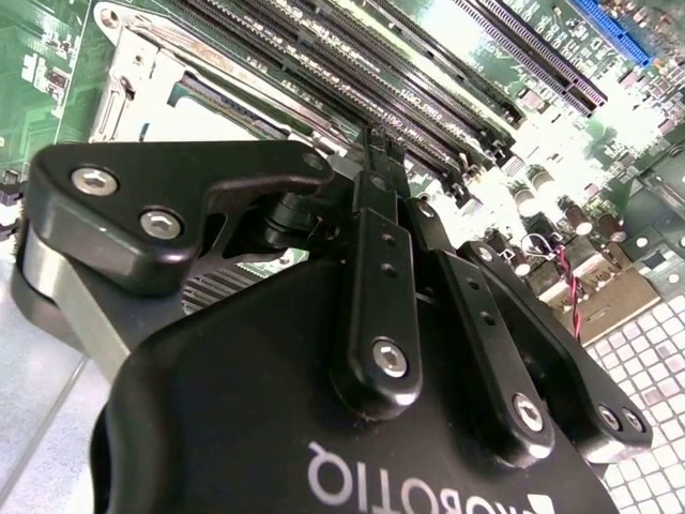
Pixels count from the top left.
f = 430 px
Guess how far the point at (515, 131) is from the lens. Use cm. Roughly 14.1 cm from the viewpoint.
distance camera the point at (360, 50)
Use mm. 137 mm or so.
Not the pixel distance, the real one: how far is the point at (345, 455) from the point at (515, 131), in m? Approximately 0.121 m.
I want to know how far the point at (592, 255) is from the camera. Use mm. That's 172 mm.
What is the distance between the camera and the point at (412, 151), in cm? The point at (412, 151) sits about 15.7 cm away.
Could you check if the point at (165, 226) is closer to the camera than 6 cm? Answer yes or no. No.
